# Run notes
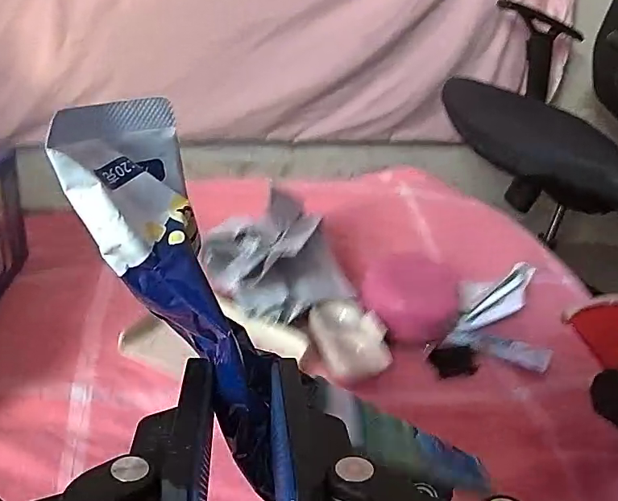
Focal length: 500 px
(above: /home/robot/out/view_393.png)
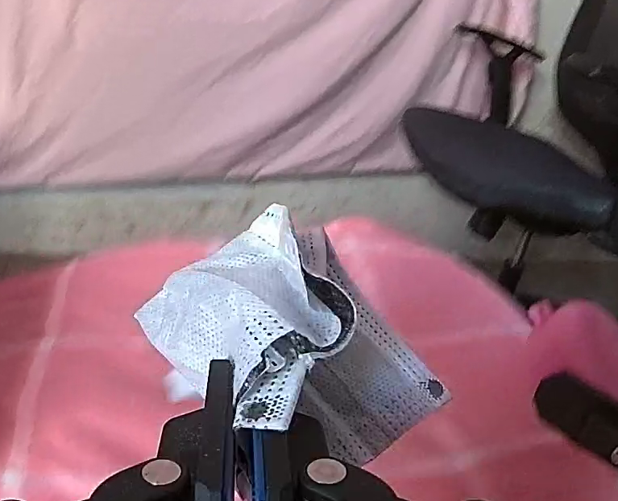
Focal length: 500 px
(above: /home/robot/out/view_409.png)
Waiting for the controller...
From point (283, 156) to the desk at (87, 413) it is 102 centimetres.
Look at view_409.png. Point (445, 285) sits 36 centimetres from the camera.
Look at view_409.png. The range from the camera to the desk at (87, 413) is 20 centimetres.
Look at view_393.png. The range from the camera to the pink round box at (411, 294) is 26 centimetres.
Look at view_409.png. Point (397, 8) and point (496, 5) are 29 centimetres apart.
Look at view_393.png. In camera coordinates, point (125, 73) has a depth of 101 centimetres.
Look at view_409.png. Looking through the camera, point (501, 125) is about 110 centimetres away.
